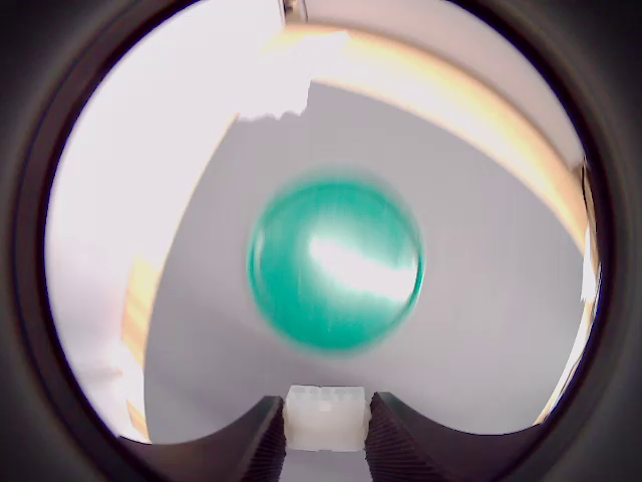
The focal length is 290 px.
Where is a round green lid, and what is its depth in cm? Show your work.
Position in the image: (335, 263)
Opposite edges: (248, 265), (422, 265)
Size in pixels = 422 - 248 = 174 px
Actual size ~ 8.7 cm
Distance = focal length * actual size / size in pixels = 290 * 8.7 / 174 = 14.5 cm
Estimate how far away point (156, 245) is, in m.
0.150
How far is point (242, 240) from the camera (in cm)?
14.5
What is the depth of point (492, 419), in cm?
11.5
